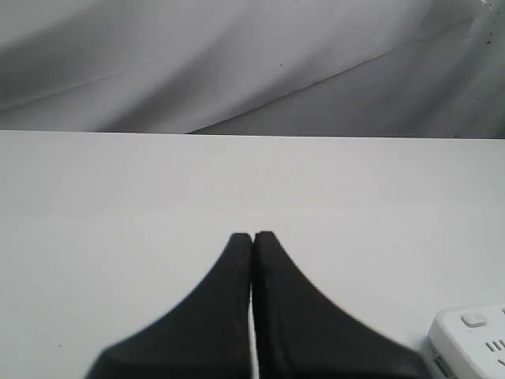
[INFO] end effector approach offset of the power strip located at x=473, y=342: 126 millimetres
[INFO] gripper lateral delta to the power strip located at x=473, y=342: 162 millimetres right
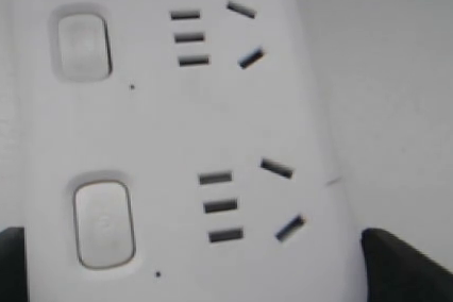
[INFO] end effector approach offset of the power strip located at x=185, y=130: 7 millimetres
[INFO] gripper lateral delta to the power strip located at x=185, y=130: 3 millimetres left
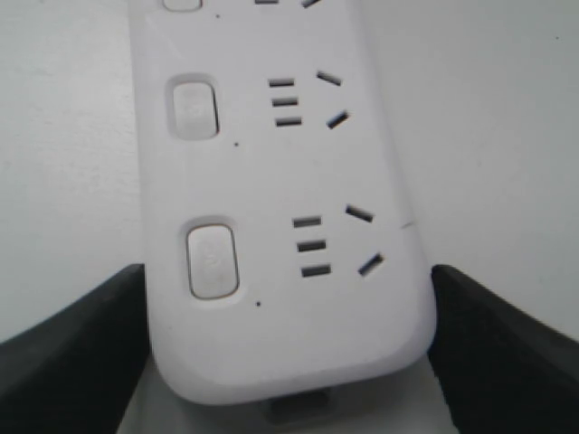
[INFO] gripper lateral delta to the strip located at x=281, y=181: 3 millimetres left
